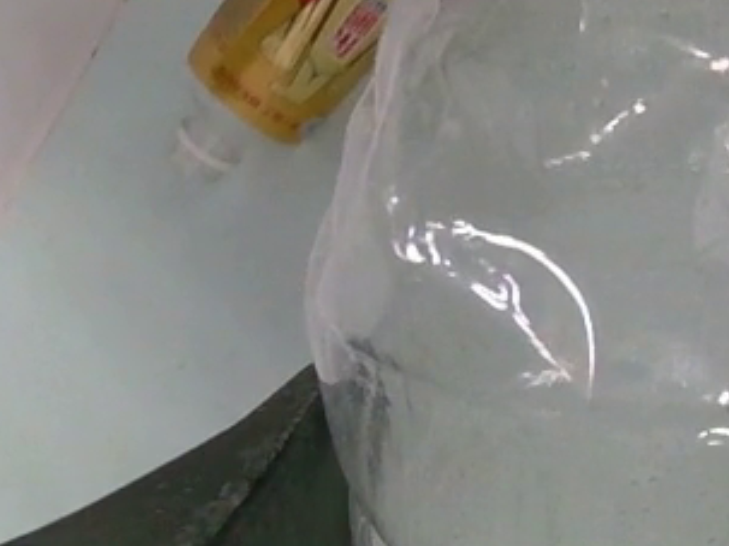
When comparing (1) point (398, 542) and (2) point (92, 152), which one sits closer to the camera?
(1) point (398, 542)

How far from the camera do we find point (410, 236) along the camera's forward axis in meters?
0.093

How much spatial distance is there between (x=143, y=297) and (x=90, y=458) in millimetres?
83

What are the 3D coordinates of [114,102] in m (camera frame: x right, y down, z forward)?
(-0.139, -0.100, 0.644)

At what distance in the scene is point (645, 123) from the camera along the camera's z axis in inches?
3.40

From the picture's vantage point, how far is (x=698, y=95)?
0.282ft

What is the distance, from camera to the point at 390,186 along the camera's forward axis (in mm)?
94

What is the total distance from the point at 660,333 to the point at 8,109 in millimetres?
645

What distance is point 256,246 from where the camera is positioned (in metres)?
0.523

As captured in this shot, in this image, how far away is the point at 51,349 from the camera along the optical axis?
24.00 inches

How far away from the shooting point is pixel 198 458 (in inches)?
4.38

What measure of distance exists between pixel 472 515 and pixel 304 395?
1.38 inches

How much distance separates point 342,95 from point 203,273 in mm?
115

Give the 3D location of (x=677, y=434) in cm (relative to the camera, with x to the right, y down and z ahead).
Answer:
(2.8, 1.5, 9.0)

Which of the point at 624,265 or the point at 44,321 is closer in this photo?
the point at 624,265

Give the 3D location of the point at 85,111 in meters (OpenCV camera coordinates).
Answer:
(-0.158, -0.096, 0.661)

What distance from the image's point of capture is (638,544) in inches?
3.72

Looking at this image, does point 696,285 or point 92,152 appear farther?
point 92,152

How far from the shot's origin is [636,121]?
0.087 m
